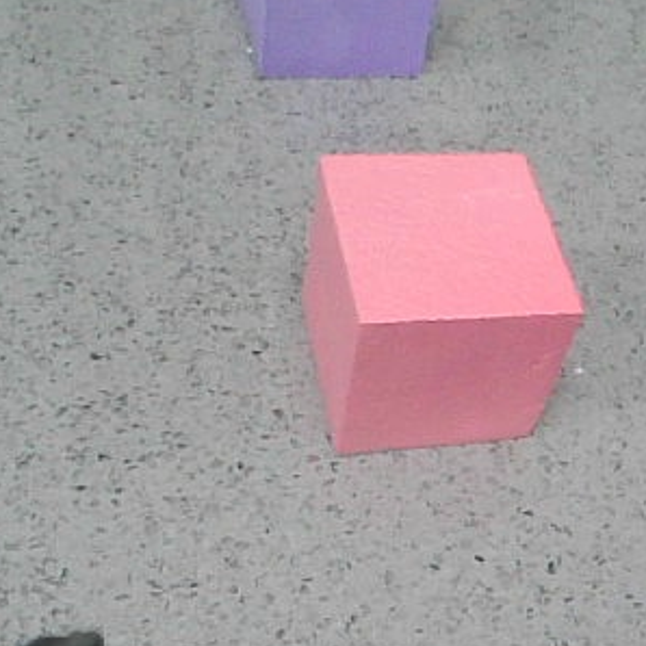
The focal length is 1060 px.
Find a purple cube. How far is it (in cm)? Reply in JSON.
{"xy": [317, 29], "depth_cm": 37.3}
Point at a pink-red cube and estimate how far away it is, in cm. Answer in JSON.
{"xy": [443, 304], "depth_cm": 26.5}
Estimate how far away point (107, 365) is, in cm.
30.2
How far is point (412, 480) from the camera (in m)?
0.30
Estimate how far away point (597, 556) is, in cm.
30.0
